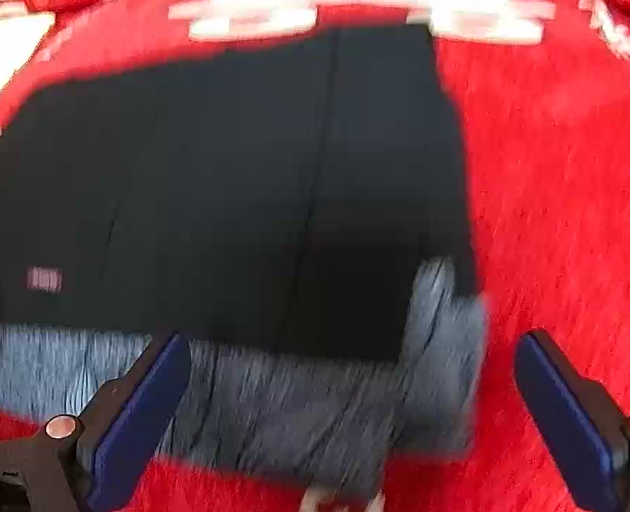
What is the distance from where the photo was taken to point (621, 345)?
6.82 inches

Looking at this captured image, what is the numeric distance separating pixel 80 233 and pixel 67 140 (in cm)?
7.2

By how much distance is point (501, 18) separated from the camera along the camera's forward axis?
0.33 metres

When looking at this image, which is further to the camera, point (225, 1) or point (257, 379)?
point (225, 1)

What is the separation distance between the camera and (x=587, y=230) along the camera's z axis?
0.20 meters

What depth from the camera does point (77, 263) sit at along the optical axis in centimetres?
16.7

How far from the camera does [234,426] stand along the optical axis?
0.436 ft

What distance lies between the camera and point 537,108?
25.0 centimetres

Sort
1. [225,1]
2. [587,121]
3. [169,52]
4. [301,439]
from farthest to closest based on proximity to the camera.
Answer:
[225,1] > [169,52] > [587,121] > [301,439]

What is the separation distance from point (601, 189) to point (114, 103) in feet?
0.93

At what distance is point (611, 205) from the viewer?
8.13 inches

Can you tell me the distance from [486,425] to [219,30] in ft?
1.17

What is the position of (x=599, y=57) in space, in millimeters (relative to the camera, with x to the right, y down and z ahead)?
(244, -167, 290)

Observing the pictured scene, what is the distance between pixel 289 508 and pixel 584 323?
163 mm

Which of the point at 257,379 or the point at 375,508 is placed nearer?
the point at 257,379

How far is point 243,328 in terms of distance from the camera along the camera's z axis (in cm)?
14.5

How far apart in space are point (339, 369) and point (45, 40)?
1.805 ft

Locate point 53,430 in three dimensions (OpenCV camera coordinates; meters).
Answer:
(-0.053, 0.036, 0.072)

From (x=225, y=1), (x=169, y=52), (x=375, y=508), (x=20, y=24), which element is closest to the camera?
(x=375, y=508)

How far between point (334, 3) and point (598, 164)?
269 millimetres

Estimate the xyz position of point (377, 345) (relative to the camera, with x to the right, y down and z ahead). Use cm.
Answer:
(2.0, 2.9, 13.8)

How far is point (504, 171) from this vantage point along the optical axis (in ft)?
0.73

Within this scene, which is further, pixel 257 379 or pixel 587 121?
pixel 587 121
